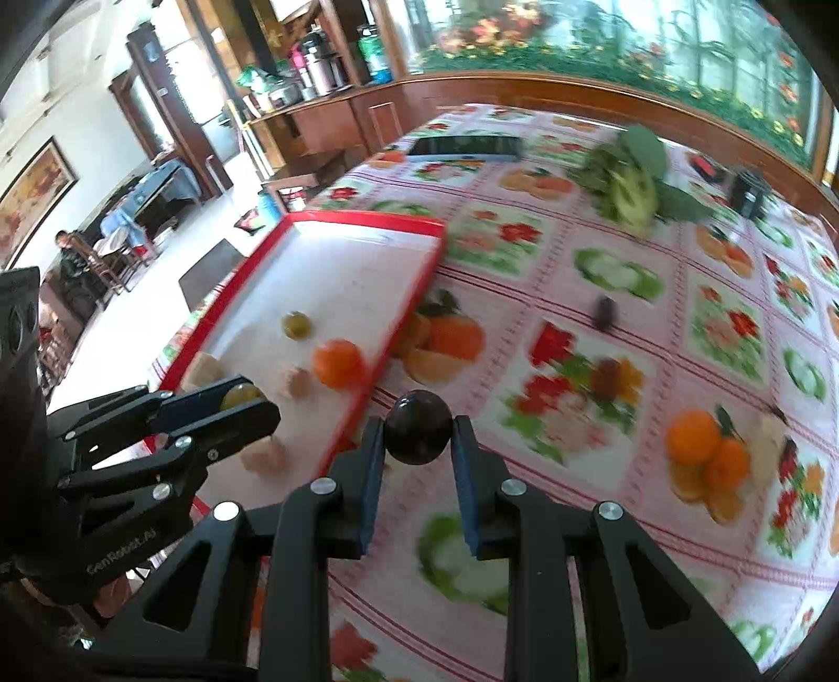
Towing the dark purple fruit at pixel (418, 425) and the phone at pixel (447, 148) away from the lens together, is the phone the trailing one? no
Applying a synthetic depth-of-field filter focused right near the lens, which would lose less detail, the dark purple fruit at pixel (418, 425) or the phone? the dark purple fruit
